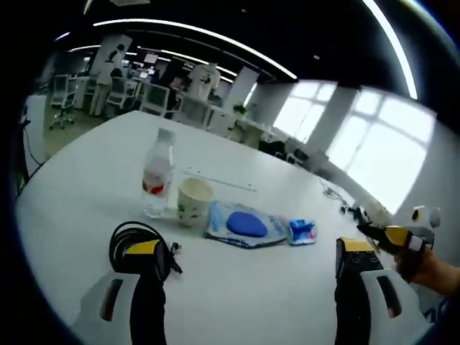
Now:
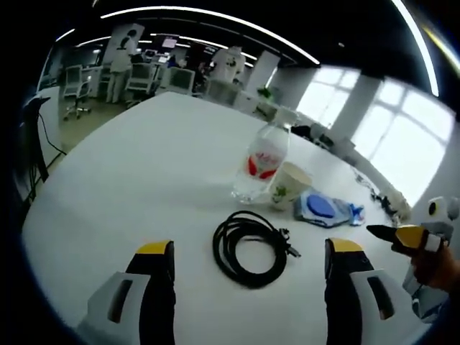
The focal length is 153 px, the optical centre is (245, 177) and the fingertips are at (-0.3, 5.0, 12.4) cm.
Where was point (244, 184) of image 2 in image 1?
[144, 199]
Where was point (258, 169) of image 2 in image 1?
[148, 185]
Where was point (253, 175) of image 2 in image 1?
[146, 191]
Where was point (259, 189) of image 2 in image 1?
[157, 204]
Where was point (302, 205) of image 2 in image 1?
[215, 223]
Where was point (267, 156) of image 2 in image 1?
[151, 172]
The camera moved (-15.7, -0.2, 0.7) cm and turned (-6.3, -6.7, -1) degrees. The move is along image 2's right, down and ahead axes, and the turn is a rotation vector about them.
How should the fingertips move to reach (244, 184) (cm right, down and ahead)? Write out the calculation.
In image 1: (144, 199)
Lens distortion: too large to triangulate
Estimated depth ≈ 25.1 cm
Right of the camera = (x - centre x) × depth / focal length = (244 - 245) × 25.1 / 153 = -0.2 cm
Down from the camera = (y - centre y) × depth / focal length = (184 - 177) × 25.1 / 153 = 1.1 cm
From the fingertips = (right, down, depth) - fingertips = (-0.2, 1.1, 25.1) - (-0.3, 5.0, 12.4) = (0.1, -3.9, 12.7) cm
If I closed now, would that point be between the fingertips? no
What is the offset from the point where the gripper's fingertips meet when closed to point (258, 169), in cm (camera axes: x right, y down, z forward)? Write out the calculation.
In image 1: (148, 185)
Lens distortion: too large to triangulate
Estimated depth ≈ 22.9 cm
Right of the camera = (x - centre x) × depth / focal length = (258 - 245) × 22.9 / 153 = 1.9 cm
Down from the camera = (y - centre y) × depth / focal length = (169 - 177) × 22.9 / 153 = -1.2 cm
From the fingertips = (right, down, depth) - fingertips = (1.9, -1.2, 22.9) - (-0.3, 5.0, 12.4) = (2.2, -6.2, 10.5) cm
If I closed now, would that point be between the fingertips? no
